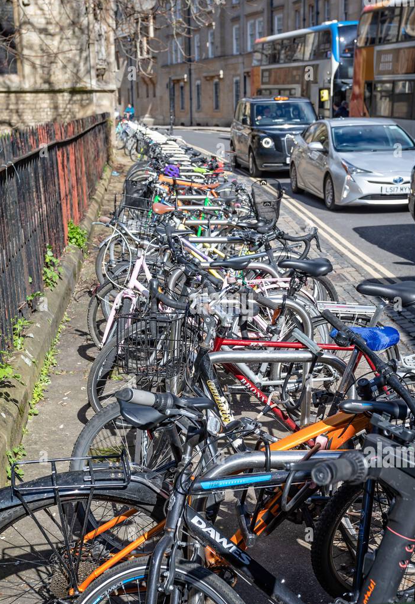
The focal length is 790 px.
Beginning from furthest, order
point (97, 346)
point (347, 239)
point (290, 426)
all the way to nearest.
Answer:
point (347, 239) > point (97, 346) > point (290, 426)

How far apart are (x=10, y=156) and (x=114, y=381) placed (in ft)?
7.90

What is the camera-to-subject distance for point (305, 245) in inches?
295

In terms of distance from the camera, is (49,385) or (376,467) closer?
(376,467)

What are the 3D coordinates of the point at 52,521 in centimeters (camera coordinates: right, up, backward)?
(-66, -93, -333)

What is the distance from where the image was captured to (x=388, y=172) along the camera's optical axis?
47.5 feet

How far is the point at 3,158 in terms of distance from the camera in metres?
6.30

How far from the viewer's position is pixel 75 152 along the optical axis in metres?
12.4

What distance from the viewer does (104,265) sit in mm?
7651

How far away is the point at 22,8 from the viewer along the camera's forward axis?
25.9 m

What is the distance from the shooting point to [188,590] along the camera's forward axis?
2575 mm

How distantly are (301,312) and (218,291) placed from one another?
0.73 m

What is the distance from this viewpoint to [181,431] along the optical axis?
2908 millimetres

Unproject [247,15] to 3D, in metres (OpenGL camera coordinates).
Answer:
(3.10, 22.03, -61.96)

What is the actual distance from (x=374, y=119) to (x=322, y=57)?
1450cm

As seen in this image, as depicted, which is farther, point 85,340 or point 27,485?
point 85,340

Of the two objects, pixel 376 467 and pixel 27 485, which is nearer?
pixel 376 467

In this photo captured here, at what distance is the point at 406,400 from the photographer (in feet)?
9.06

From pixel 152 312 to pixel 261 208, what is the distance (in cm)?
393

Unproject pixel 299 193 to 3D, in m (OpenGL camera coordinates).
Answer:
(2.06, 2.44, -17.96)

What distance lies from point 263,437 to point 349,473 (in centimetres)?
97

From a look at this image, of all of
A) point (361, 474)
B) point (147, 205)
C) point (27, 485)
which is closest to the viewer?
point (361, 474)

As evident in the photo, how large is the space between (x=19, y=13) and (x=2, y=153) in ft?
71.3
